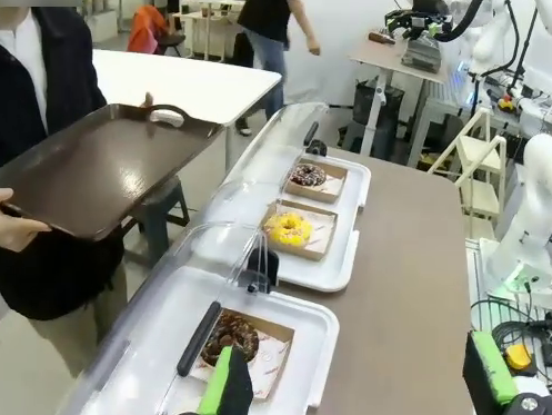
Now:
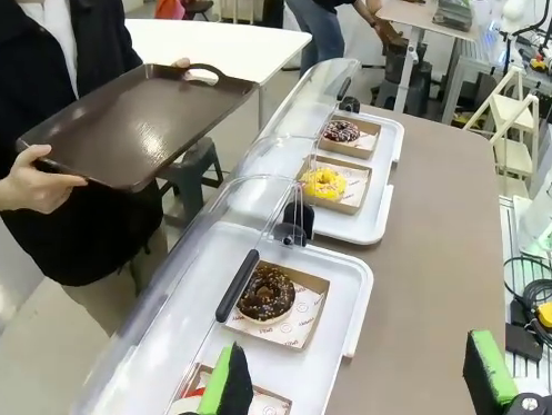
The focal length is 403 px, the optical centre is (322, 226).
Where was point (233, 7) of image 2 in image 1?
[205, 42]
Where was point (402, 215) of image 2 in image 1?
[368, 261]
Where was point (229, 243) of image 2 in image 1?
[192, 289]
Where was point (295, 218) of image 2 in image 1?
[260, 265]
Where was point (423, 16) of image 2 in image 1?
[392, 57]
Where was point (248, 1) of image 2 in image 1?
[220, 37]
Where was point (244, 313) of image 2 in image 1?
[207, 361]
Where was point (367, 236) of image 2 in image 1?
[332, 283]
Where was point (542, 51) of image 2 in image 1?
[510, 91]
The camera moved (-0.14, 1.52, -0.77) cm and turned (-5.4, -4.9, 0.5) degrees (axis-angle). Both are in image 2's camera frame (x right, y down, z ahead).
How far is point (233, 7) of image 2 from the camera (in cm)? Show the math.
Same point in image 1: (205, 42)
Lens distortion: too large to triangulate
Estimated depth ≈ 374.7 cm
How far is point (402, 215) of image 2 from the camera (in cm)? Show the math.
Same point in image 1: (368, 261)
Lens distortion: small
Corrected for the turn = (368, 261) rotated by (5.4, 4.9, -0.5) degrees = (403, 223)
Parallax in y = 223 - 215 = 8 px, too small to triangulate
Estimated depth ≈ 79.8 cm
